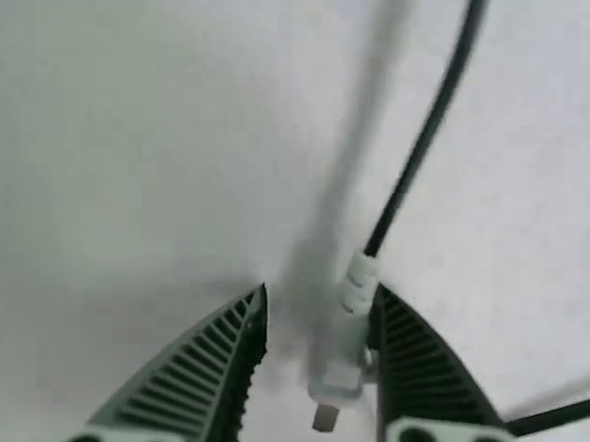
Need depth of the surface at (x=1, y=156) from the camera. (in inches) 5.0
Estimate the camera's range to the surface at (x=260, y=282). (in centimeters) 13.6
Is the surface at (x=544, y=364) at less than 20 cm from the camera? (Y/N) Y
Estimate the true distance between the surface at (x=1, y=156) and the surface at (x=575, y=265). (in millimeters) 170
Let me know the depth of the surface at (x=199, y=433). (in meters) 0.078
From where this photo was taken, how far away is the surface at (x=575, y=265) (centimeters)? 12.1
